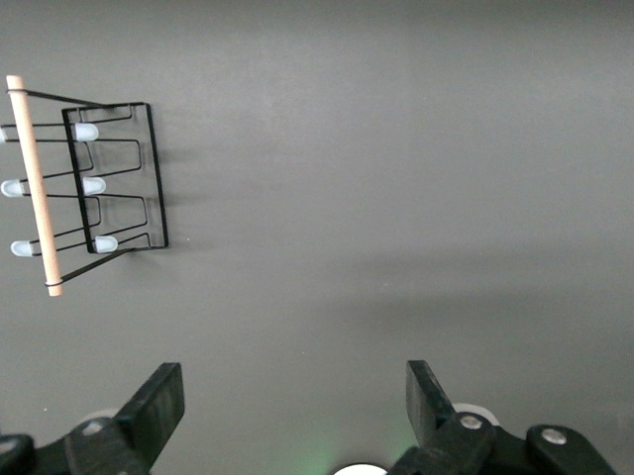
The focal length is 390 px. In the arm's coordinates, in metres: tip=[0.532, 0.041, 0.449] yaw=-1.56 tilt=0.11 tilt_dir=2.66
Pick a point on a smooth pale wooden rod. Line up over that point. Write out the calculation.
Smooth pale wooden rod: at (34, 183)
Where the gripper would land: (328, 228)
Error right in the image ≈ -0.328 m
Error up in the image ≈ 0.085 m
Image right, in the arm's axes = (cos(yaw), sin(yaw)) = (cos(-1.56), sin(-1.56)) = (0.011, -1.000)
Image up, in the arm's axes = (-sin(yaw), cos(yaw)) = (1.000, 0.011)
Move = error right · image right + error up · image up = -0.328 · (0.011, -1.000) + 0.085 · (1.000, 0.011) = (0.081, 0.329) m
Goal = tip + move = (0.532, 0.041) + (0.081, 0.329) = (0.613, 0.370) m
Distance to move = √(0.081² + 0.329²) = 0.339 m
Lined up already (within 0.02 m)? 0.339 ≥ 0.02, so no
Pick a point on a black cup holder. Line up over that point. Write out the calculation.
Black cup holder: at (95, 183)
Where the gripper would land: (328, 228)
Error right in the image ≈ -0.289 m
Error up in the image ≈ 0.082 m
Image right, in the arm's axes = (cos(yaw), sin(yaw)) = (cos(-1.56), sin(-1.56)) = (0.011, -1.000)
Image up, in the arm's axes = (-sin(yaw), cos(yaw)) = (1.000, 0.011)
Move = error right · image right + error up · image up = -0.289 · (0.011, -1.000) + 0.082 · (1.000, 0.011) = (0.079, 0.290) m
Goal = tip + move = (0.532, 0.041) + (0.079, 0.290) = (0.611, 0.331) m
Distance to move = √(0.079² + 0.290²) = 0.301 m
Lined up already (within 0.02 m)? 0.301 ≥ 0.02, so no
